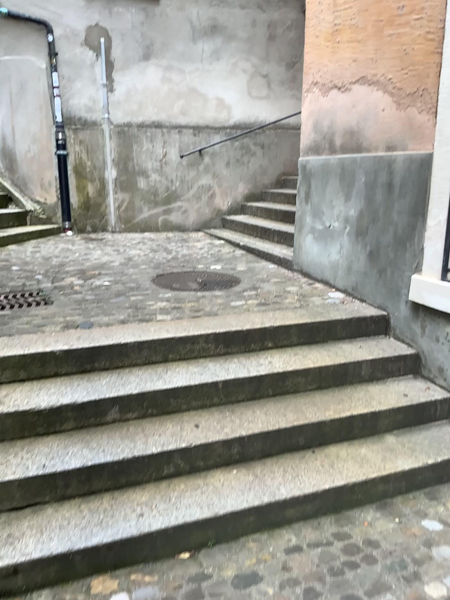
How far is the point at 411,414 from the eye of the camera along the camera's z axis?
9.42 feet

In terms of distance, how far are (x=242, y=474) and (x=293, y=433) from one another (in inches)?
13.4

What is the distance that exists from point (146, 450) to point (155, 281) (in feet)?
6.72

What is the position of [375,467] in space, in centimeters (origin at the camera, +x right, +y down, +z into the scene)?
(73, 82, 252)

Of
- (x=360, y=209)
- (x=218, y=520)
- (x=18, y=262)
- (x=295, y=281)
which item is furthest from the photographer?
(x=18, y=262)

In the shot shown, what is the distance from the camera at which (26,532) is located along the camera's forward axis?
2.03 meters

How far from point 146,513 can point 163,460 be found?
25 cm

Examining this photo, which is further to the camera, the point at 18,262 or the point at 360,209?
the point at 18,262

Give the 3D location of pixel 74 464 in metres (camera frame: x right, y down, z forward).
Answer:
(-0.64, 0.70, 2.20)

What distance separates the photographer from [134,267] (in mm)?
4716

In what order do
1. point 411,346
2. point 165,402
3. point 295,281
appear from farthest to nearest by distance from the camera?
point 295,281 → point 411,346 → point 165,402

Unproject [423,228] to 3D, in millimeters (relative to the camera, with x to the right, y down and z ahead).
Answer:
(1139, -408, 2943)

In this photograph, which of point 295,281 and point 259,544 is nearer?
point 259,544

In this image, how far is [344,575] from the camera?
203 cm

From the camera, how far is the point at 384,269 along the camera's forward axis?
3350 millimetres

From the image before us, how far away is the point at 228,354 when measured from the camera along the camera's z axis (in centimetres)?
297

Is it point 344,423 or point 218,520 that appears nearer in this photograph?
point 218,520

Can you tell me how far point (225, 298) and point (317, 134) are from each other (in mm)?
1475

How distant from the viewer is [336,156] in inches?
147

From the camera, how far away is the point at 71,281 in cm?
420

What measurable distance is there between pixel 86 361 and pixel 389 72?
8.15 ft

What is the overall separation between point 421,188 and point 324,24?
1.62 meters

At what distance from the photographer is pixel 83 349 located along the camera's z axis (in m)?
2.76
